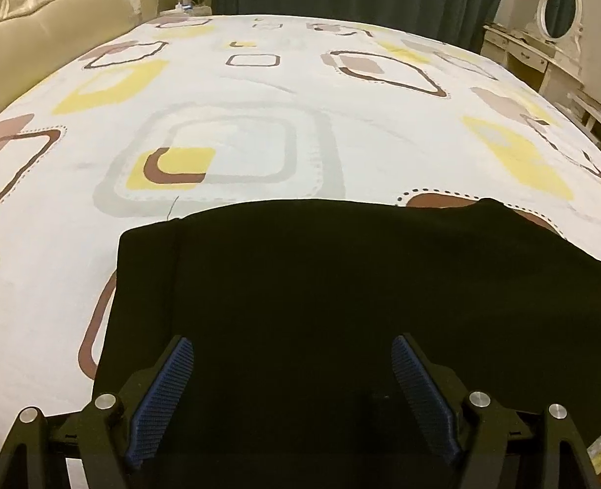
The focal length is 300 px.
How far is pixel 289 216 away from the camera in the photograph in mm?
194

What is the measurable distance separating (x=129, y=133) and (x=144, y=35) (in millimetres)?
886

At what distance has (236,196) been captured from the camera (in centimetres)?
25.1

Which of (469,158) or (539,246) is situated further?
(469,158)

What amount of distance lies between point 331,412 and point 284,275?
0.264 feet

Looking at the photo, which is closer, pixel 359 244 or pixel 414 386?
pixel 414 386

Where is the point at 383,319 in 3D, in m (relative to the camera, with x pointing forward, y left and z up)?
(0.161, -0.047, -0.042)

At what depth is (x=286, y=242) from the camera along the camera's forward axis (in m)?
0.183

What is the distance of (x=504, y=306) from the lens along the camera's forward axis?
171 mm

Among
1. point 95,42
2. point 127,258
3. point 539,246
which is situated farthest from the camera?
point 95,42

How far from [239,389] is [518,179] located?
0.429m

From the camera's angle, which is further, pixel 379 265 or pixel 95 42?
pixel 95 42

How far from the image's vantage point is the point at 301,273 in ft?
0.568

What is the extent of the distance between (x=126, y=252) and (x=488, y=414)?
20.5cm

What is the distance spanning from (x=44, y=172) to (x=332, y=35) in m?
0.911

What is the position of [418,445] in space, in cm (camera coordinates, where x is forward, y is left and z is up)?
(11.3, -5.8, -9.5)

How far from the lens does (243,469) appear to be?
0.105 meters

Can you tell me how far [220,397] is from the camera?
12.9 centimetres

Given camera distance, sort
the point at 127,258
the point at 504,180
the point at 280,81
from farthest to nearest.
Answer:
the point at 280,81 > the point at 504,180 > the point at 127,258

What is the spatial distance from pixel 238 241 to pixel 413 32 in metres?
3.133

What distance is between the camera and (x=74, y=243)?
202mm

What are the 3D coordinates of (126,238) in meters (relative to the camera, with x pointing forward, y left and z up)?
(0.182, 0.118, 0.005)

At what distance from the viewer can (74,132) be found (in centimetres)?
32.7
